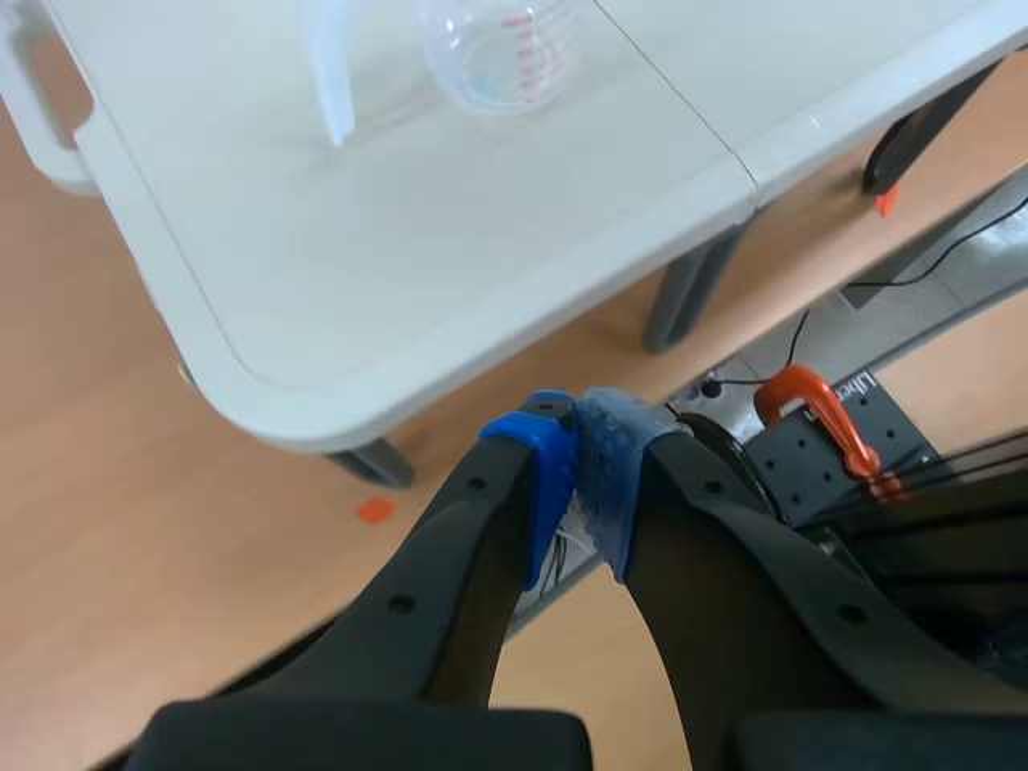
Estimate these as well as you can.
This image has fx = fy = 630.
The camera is 0.26 m above the tabletop.
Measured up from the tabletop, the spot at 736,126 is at 0.00 m.
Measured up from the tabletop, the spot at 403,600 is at 0.19 m.
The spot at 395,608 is 0.19 m above the tabletop.
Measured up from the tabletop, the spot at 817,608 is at 0.19 m.
